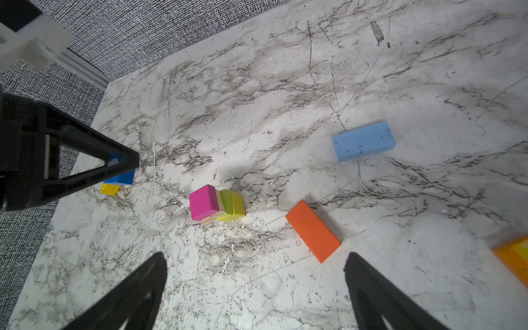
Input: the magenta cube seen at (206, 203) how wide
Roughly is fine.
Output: Roughly 4 cm.
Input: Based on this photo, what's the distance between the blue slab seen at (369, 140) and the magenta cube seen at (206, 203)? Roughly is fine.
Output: 20 cm
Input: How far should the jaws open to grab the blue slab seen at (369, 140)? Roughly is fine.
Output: 3 cm
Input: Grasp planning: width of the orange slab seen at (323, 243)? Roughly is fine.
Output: Close to 3 cm.
